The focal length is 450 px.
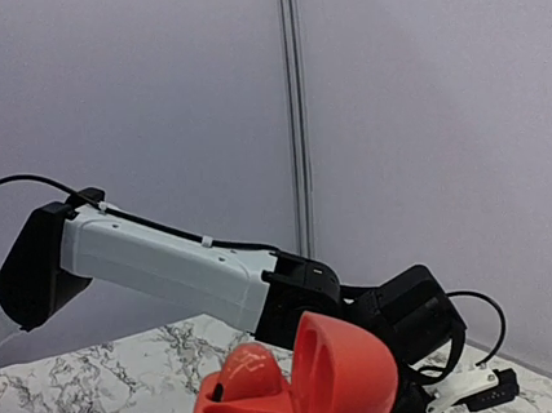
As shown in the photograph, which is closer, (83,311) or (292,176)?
(83,311)

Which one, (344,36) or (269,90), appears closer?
(344,36)

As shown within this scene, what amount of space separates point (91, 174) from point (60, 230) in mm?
455

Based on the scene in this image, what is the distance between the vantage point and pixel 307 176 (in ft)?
3.329

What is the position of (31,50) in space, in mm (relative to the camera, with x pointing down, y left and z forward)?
(-277, 419, 663)

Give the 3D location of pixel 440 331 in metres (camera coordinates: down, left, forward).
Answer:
(0.100, -0.136, 0.340)

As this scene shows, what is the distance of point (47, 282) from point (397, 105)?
637mm

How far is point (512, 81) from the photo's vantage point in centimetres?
56.8

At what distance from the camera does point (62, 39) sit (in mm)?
691

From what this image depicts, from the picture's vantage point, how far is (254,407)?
0.261ft

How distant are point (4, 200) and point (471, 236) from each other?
0.785 m

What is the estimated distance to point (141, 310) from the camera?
0.821 m

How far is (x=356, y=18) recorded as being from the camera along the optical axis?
80.2cm

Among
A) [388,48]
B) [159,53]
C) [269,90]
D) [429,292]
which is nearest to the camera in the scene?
[429,292]

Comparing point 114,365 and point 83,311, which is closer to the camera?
point 114,365

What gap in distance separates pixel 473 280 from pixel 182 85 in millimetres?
639

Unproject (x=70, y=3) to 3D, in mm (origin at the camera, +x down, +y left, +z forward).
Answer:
(-372, 362, 687)

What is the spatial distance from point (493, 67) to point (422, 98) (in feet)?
0.486

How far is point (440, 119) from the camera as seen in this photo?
0.691 meters

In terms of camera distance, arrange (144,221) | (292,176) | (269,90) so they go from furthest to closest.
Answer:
(292,176) → (269,90) → (144,221)

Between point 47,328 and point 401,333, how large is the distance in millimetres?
653

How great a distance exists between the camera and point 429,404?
36.0 centimetres

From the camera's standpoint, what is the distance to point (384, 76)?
77.3 centimetres
